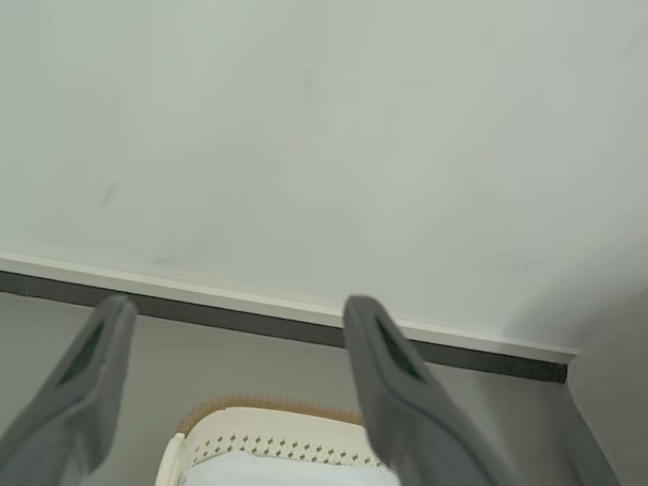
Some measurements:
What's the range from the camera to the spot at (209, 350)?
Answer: Somewhere near 732mm.
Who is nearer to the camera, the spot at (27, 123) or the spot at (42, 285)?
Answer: The spot at (27, 123) is closer.
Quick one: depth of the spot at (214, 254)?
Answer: It's 702mm away.
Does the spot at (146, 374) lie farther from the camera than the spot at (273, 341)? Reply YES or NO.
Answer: NO
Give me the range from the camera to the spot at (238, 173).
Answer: Depth: 640mm.
